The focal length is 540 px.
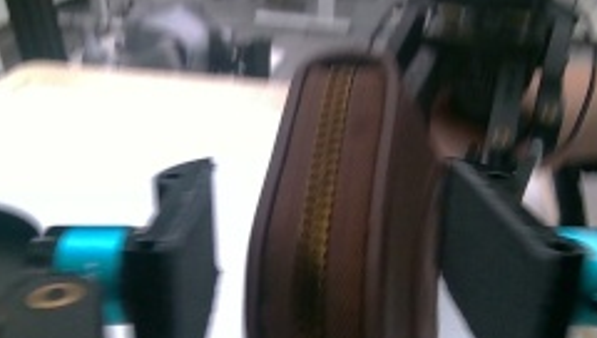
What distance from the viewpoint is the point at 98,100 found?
1.779ft

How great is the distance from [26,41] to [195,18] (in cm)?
83.3

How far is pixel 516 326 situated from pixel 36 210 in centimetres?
37.4

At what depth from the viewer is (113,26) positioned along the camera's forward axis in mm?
2293

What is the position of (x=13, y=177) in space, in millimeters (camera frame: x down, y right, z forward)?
(7, -226, 417)

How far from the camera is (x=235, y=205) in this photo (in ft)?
1.29

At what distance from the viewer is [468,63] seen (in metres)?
0.23

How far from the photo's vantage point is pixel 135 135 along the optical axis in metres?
0.48

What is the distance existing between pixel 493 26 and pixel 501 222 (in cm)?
16.2

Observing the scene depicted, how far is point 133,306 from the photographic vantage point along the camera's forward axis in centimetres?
8.1

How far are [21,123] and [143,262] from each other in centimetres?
48.5

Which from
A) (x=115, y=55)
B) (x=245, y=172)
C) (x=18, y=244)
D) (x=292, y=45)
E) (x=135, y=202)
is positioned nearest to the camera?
(x=18, y=244)

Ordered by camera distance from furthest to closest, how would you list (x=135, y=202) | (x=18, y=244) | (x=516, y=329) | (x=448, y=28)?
(x=135, y=202) > (x=18, y=244) > (x=448, y=28) > (x=516, y=329)

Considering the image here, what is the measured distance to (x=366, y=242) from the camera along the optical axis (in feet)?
0.35

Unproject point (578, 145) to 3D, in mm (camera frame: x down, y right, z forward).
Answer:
(-13, 156, 307)

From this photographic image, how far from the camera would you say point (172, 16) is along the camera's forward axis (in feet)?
6.56

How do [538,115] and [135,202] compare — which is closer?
[538,115]

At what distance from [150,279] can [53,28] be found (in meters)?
1.35

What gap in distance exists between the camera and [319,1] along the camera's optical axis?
272.0 cm

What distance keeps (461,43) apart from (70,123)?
0.39 m

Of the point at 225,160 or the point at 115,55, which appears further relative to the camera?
the point at 115,55

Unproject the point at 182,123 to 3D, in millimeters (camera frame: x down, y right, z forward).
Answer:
(-42, -108, 501)

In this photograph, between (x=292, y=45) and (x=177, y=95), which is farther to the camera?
(x=292, y=45)
